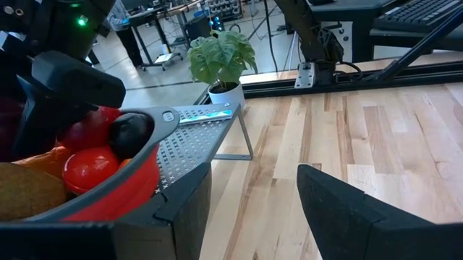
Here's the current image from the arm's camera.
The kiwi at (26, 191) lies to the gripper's left.
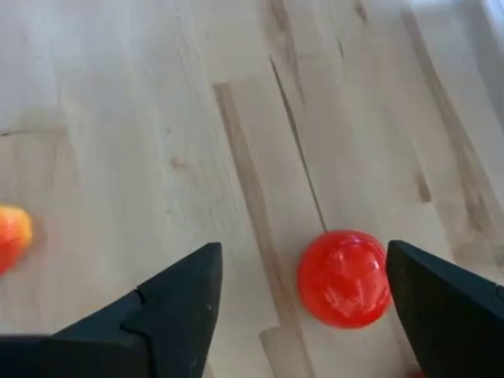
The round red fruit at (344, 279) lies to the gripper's right.
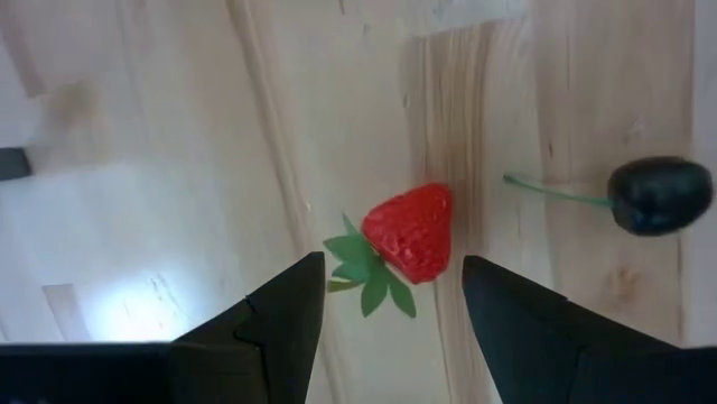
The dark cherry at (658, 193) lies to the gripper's right.
